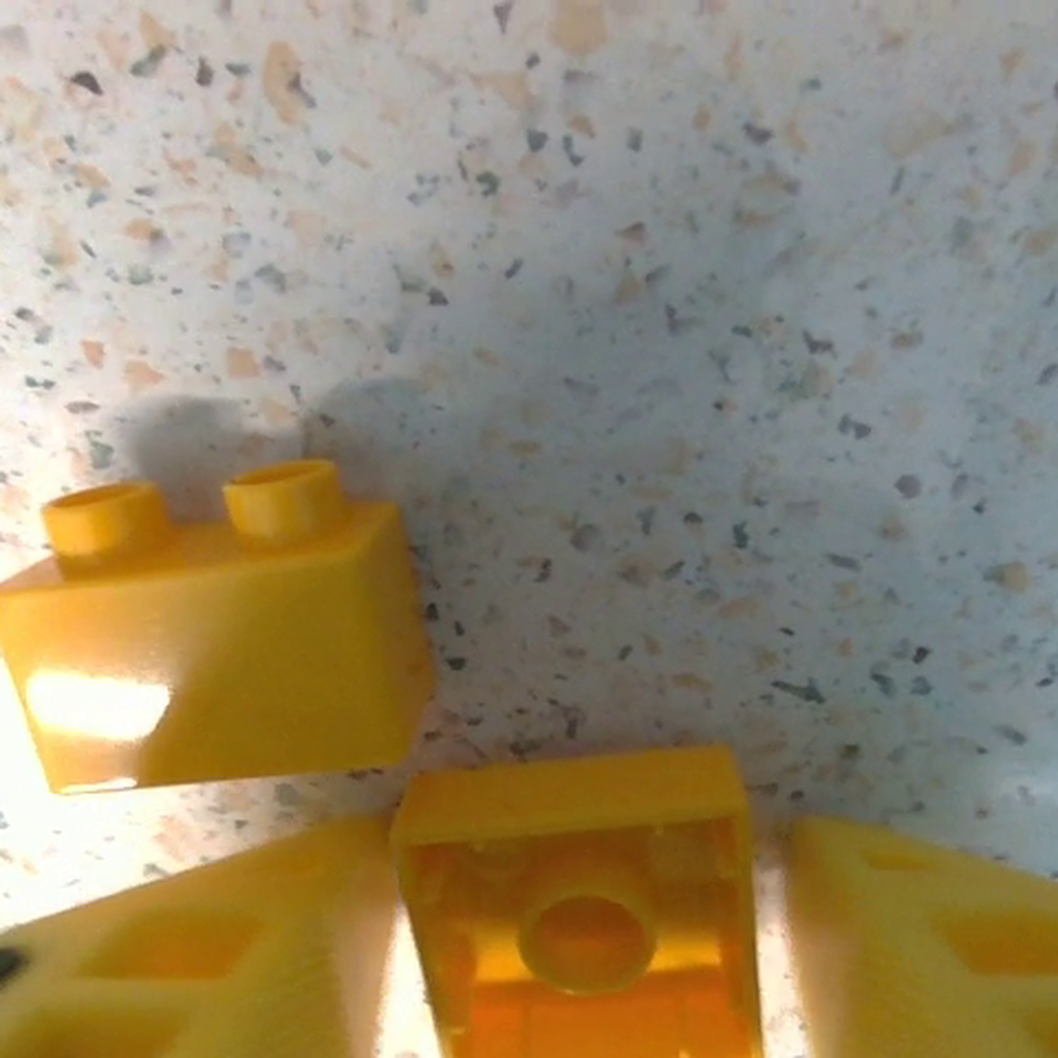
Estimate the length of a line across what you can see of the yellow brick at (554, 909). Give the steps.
Real size: about 3.2 cm
Opposite edges: (411, 916), (752, 900)
Apparent size = sqrt((752 - 411)^2 + (916 - 900)^2) = 341 px
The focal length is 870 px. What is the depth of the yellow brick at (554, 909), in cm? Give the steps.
Distance from the camera = focal length * real size / apparent size = 870 * 3.2 / 341 = 8.2 cm
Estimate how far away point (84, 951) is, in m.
0.064
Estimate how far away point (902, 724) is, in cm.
8.7
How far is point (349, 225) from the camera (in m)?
0.073
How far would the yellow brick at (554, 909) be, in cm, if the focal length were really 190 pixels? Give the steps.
Distance from the camera = focal length * real size / apparent size = 190 * 3.2 / 341 = 1.8 cm
